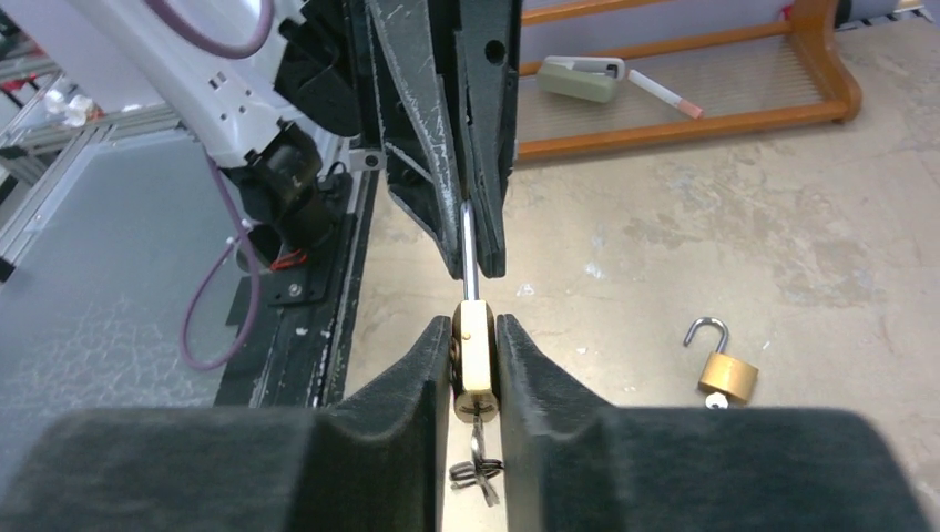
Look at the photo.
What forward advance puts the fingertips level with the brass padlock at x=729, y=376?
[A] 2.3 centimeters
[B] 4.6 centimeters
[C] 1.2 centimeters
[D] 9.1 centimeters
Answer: D
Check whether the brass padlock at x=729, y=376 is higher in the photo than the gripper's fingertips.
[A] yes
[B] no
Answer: B
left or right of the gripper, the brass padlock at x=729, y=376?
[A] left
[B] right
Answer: B
